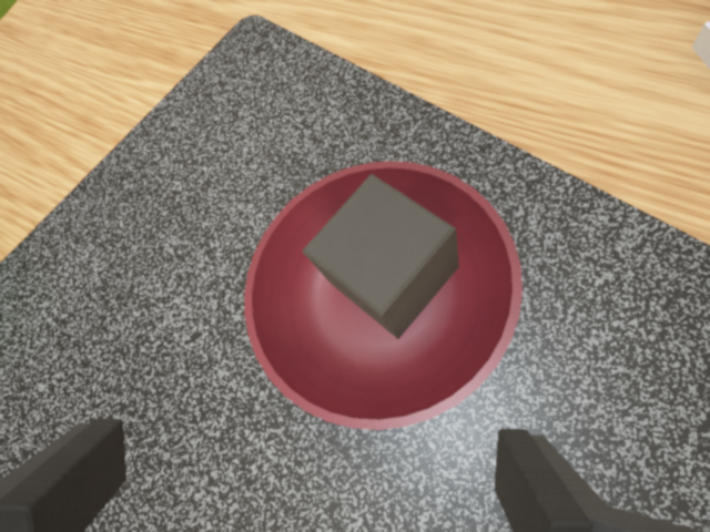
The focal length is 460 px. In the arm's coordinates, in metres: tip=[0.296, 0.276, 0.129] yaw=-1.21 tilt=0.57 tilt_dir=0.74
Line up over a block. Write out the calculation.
Block: at (385, 254)
Going straight down, the gripper lands at: (378, 451)
Offset right in the picture ≈ 0.010 m
Offset up in the picture ≈ 0.057 m
Picture right, in the arm's axes = (cos(yaw), sin(yaw)) = (cos(-1.21), sin(-1.21)) = (0.353, -0.936)
Picture up, in the arm's axes = (-sin(yaw), cos(yaw)) = (0.936, 0.353)
Move = offset right × picture right + offset up × picture up = 0.010 × (0.353, -0.936) + 0.057 × (0.936, 0.353) = (0.057, 0.011) m
Target = tip + move = (0.296, 0.276) + (0.057, 0.011) = (0.353, 0.287) m
Distance to move = √(0.057² + 0.011²) = 0.058 m
Already lined up (within 0.02 m)? 0.058 ≥ 0.02, so no
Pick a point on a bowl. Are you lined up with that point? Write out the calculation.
Bowl: at (350, 345)
Going straight down, the gripper lands at: (378, 451)
Offset right in the picture ≈ -0.011 m
Offset up in the picture ≈ 0.037 m
Picture right, in the arm's axes = (cos(yaw), sin(yaw)) = (cos(-1.21), sin(-1.21)) = (0.353, -0.936)
Picture up, in the arm's axes = (-sin(yaw), cos(yaw)) = (0.936, 0.353)
Move = offset right × picture right + offset up × picture up = -0.011 × (0.353, -0.936) + 0.037 × (0.936, 0.353) = (0.031, 0.023) m
Target = tip + move = (0.296, 0.276) + (0.031, 0.023) = (0.327, 0.299) m
Distance to move = √(0.031² + 0.023²) = 0.039 m
Lined up (within 0.02 m)? 0.039 ≥ 0.02, so no
